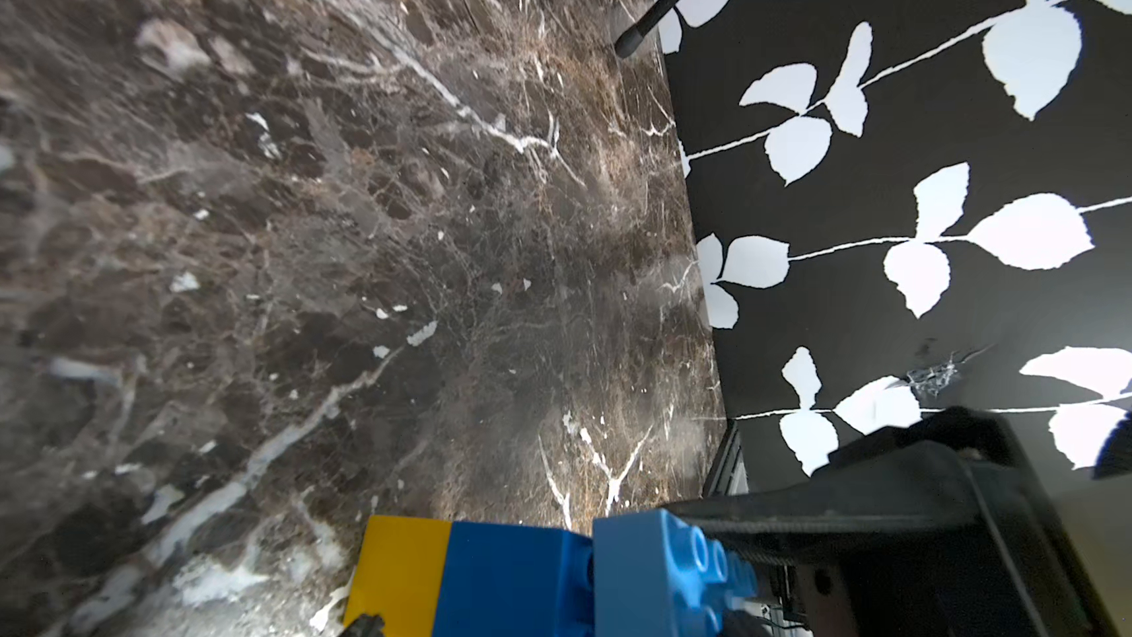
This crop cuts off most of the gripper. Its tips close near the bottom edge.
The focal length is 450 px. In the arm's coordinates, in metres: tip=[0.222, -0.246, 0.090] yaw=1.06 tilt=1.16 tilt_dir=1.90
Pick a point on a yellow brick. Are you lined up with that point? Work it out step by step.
Yellow brick: pixel (401, 578)
Spot straight below the gripper: (330, 597)
Offset right in the picture ≈ 0.007 m
Offset up in the picture ≈ 0.005 m
Picture right, in the arm's axes = (cos(yaw), sin(yaw)) = (cos(1.06), sin(1.06)) = (0.489, 0.872)
Picture up, in the arm's axes = (-sin(yaw), cos(yaw)) = (-0.872, 0.489)
Move = offset right × picture right + offset up × picture up = 0.007 × (0.489, 0.872) + 0.005 × (-0.872, 0.489) = (-0.001, 0.009) m
Target = tip + move = (0.222, -0.246) + (-0.001, 0.009) = (0.221, -0.237) m
Distance to move = √((-0.001)² + 0.009²) = 0.009 m
Lined up (within 0.02 m)? 0.009 < 0.02, so yes
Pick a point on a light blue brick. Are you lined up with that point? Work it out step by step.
Light blue brick: pixel (654, 598)
Spot straight below the gripper: (330, 597)
Offset right in the picture ≈ 0.013 m
Offset up in the picture ≈ 0.006 m
Picture right, in the arm's axes = (cos(yaw), sin(yaw)) = (cos(1.06), sin(1.06)) = (0.489, 0.872)
Picture up, in the arm's axes = (-sin(yaw), cos(yaw)) = (-0.872, 0.489)
Move = offset right × picture right + offset up × picture up = 0.013 × (0.489, 0.872) + 0.006 × (-0.872, 0.489) = (0.001, 0.014) m
Target = tip + move = (0.222, -0.246) + (0.001, 0.014) = (0.223, -0.232) m
Distance to move = √(0.001² + 0.014²) = 0.014 m
Lined up (within 0.02 m)? 0.014 < 0.02, so yes
